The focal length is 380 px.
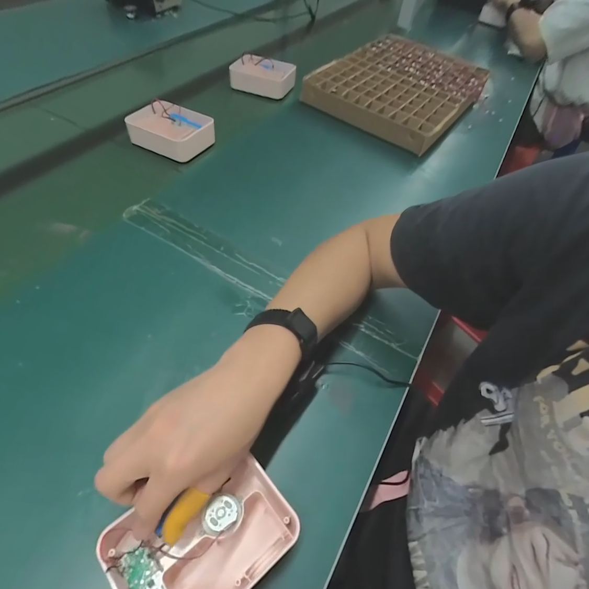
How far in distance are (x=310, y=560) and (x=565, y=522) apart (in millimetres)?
198

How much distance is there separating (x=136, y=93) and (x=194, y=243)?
35.91 inches

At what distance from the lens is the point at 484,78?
0.87m

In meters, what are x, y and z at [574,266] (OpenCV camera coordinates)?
(0.188, -0.019, 0.254)

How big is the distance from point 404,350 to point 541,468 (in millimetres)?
188

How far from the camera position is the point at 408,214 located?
390 millimetres

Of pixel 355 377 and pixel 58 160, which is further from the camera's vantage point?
pixel 58 160

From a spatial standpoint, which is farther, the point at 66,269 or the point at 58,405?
the point at 66,269

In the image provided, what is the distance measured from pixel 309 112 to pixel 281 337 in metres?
0.61

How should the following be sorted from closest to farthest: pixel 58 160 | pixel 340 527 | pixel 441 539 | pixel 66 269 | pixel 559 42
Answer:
1. pixel 340 527
2. pixel 441 539
3. pixel 66 269
4. pixel 58 160
5. pixel 559 42

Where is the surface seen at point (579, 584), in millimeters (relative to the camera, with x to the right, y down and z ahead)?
(184, 187, 244)

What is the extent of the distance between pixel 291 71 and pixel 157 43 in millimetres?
502

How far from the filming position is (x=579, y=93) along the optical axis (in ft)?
3.74

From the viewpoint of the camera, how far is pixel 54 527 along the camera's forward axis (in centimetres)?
31.3

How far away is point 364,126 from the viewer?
2.435ft

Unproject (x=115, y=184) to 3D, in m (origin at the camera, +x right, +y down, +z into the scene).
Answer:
(-0.274, -0.168, 0.583)

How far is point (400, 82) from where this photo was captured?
0.82m

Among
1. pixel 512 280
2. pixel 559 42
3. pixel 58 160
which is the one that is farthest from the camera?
pixel 559 42

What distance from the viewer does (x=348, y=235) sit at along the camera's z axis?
17.36 inches

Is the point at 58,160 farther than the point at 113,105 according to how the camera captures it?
No

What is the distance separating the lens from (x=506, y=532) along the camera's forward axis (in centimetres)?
33.2

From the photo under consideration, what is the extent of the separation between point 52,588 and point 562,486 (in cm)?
39.6

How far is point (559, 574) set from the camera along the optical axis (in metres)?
0.26
